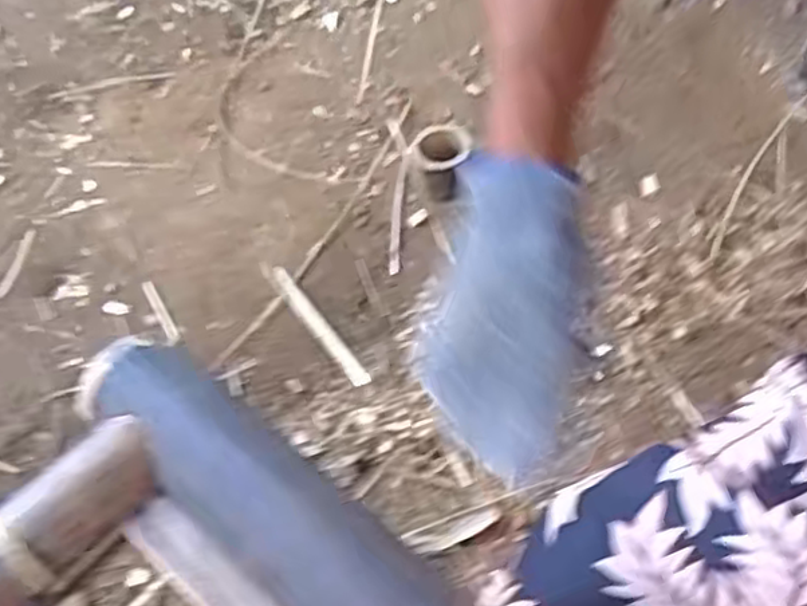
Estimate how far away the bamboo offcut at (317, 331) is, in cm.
94.7
